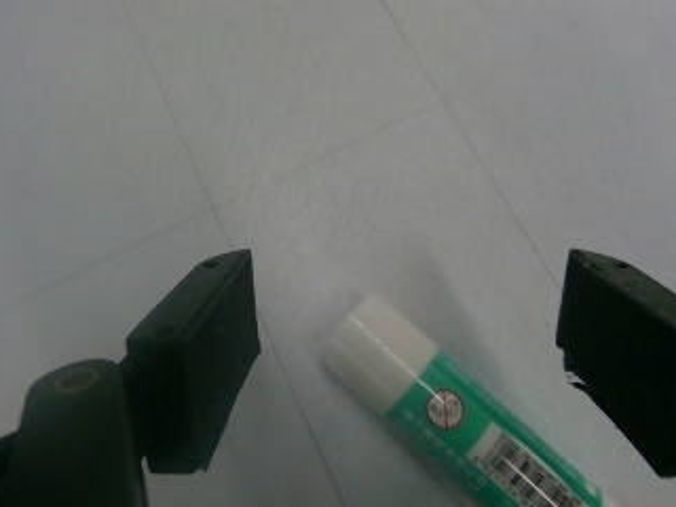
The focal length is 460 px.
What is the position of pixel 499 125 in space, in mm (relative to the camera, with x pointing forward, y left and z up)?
(170, -61, 48)

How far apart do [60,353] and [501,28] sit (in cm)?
20.4

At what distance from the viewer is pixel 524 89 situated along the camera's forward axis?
172 mm

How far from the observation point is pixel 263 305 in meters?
0.164

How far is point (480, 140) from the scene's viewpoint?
0.169 metres

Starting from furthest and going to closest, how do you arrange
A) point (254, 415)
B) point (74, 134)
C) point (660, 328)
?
point (74, 134)
point (254, 415)
point (660, 328)

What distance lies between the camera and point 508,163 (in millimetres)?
167

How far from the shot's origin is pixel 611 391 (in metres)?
0.081

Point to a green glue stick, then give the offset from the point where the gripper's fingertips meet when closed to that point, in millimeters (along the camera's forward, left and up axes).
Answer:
[448, 412], offset (11, -14, -37)

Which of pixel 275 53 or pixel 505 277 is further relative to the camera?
pixel 275 53

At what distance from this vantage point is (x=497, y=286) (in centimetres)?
15.8

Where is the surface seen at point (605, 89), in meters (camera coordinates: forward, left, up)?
(0.169, -0.103, 0.063)

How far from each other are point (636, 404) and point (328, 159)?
12.8 cm

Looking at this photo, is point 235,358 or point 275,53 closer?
point 235,358

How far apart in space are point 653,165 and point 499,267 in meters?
0.070

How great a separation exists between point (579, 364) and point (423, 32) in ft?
0.470

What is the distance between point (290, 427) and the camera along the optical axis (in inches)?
6.07

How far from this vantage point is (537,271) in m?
0.158
